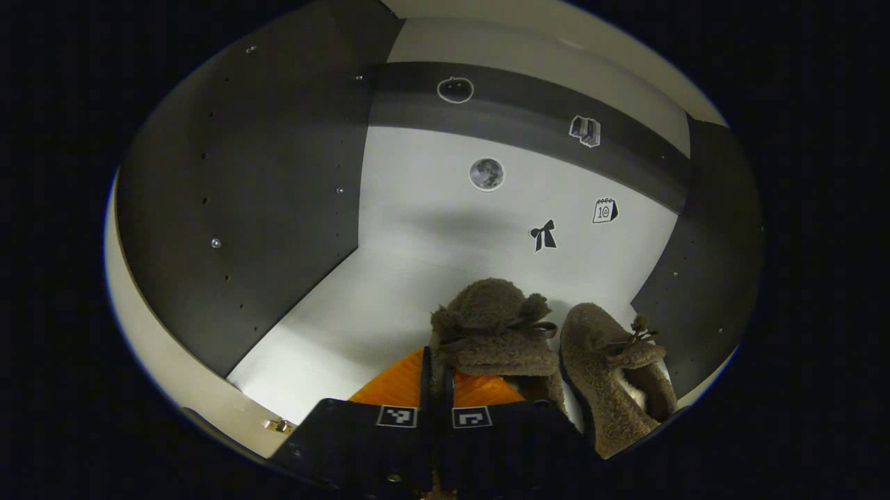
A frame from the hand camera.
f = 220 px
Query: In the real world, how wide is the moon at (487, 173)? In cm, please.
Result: It measures about 4.1 cm.
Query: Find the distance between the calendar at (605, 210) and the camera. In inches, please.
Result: 9.1 in or so.
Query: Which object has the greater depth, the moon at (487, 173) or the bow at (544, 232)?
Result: It's the bow.
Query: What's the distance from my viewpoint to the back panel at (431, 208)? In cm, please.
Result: 26.6 cm.
